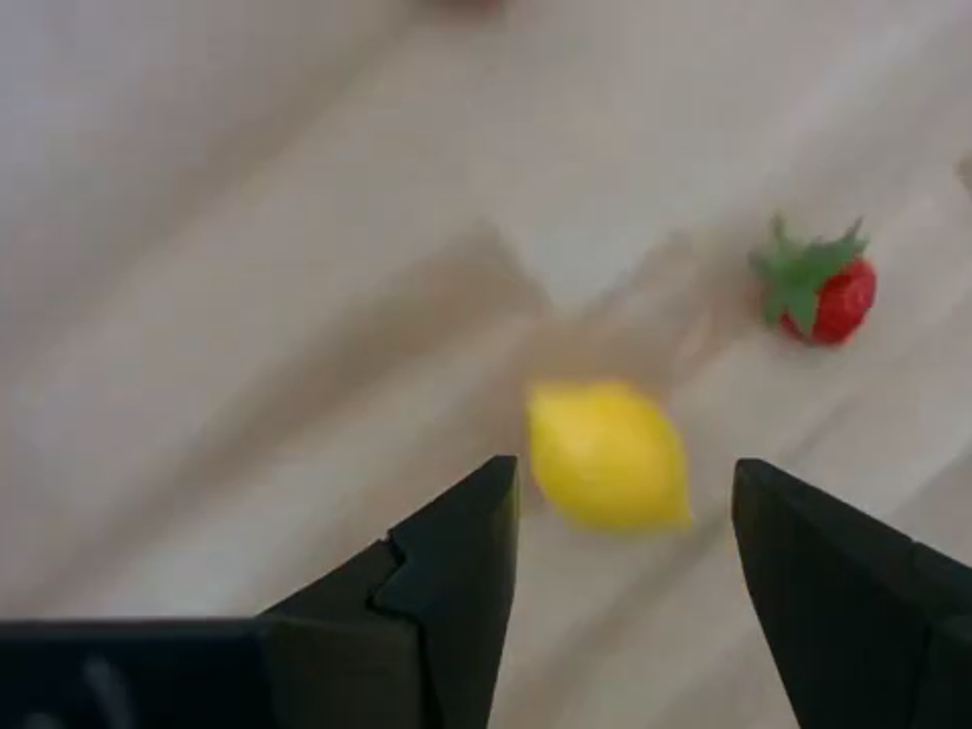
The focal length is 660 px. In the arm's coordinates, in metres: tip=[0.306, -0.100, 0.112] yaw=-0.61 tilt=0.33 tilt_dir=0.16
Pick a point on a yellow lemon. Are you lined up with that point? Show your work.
Yellow lemon: pixel (608, 456)
Where the gripper would land: (515, 384)
Offset right in the picture ≈ 0.022 m
Offset up in the picture ≈ -0.018 m
Picture right, in the arm's axes = (cos(yaw), sin(yaw)) = (cos(-0.61), sin(-0.61)) = (0.820, -0.573)
Picture up, in the arm's axes = (-sin(yaw), cos(yaw)) = (0.573, 0.820)
Move = offset right × picture right + offset up × picture up = 0.022 × (0.820, -0.573) + (-0.018) × (0.573, 0.820) = (0.008, -0.027) m
Goal = tip + move = (0.306, -0.100) + (0.008, -0.027) = (0.314, -0.127) m
Distance to move = √(0.008² + (-0.027)²) = 0.028 m
Lined up (within 0.02 m)? 0.028 ≥ 0.02, so no
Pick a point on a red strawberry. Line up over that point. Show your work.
Red strawberry: pixel (821, 288)
Where the gripper would land: (515, 384)
Offset right in the picture ≈ 0.097 m
Offset up in the picture ≈ 0.032 m
Picture right, in the arm's axes = (cos(yaw), sin(yaw)) = (cos(-0.61), sin(-0.61)) = (0.820, -0.573)
Picture up, in the arm's axes = (-sin(yaw), cos(yaw)) = (0.573, 0.820)
Move = offset right × picture right + offset up × picture up = 0.097 × (0.820, -0.573) + 0.032 × (0.573, 0.820) = (0.098, -0.029) m
Goal = tip + move = (0.306, -0.100) + (0.098, -0.029) = (0.404, -0.129) m
Distance to move = √(0.098² + (-0.029)²) = 0.102 m
Already lined up (within 0.02 m)? 0.102 ≥ 0.02, so no
